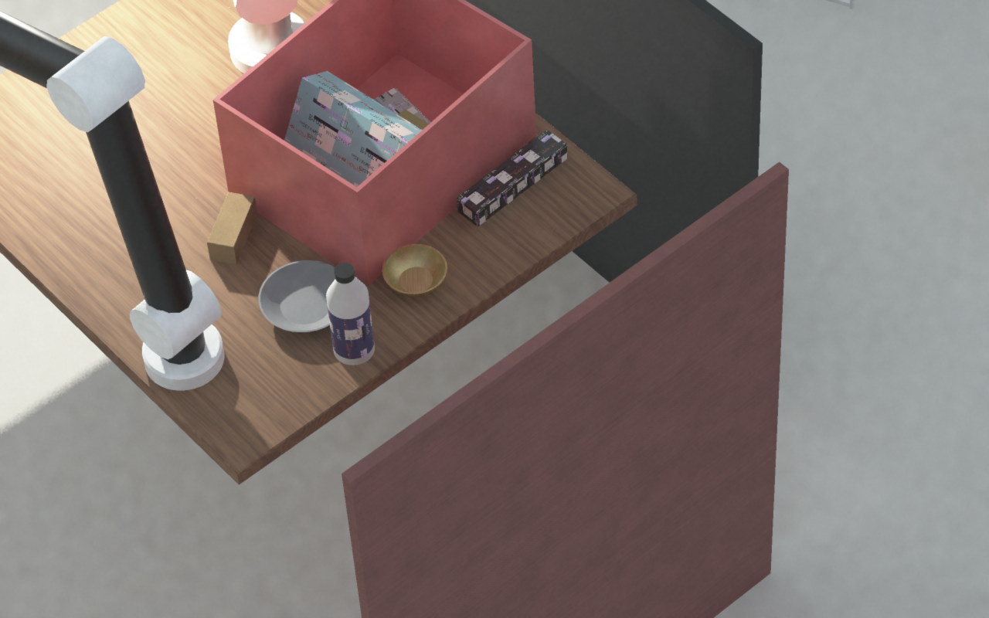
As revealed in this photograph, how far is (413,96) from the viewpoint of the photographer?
5.038m

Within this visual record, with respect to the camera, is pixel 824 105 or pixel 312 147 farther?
pixel 824 105

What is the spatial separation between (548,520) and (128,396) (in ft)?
4.036

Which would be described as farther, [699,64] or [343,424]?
[343,424]

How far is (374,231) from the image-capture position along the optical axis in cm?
472.6

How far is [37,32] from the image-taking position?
14.416 ft

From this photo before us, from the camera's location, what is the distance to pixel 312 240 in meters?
4.829

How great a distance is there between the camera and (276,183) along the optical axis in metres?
4.788

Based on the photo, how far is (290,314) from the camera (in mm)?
4764

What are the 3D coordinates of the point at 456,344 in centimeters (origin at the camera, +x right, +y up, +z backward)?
(-6.9, -6.4, -564.5)

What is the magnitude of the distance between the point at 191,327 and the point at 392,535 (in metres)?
0.496

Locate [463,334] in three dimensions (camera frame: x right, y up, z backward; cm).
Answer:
(-5.7, -4.7, -565.8)

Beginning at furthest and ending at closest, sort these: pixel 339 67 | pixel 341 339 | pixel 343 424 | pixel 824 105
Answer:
pixel 824 105, pixel 343 424, pixel 339 67, pixel 341 339

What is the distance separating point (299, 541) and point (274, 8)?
97.6 cm

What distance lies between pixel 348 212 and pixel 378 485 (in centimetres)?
59.8

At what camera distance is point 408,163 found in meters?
4.702

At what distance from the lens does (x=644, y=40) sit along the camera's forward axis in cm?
511.0
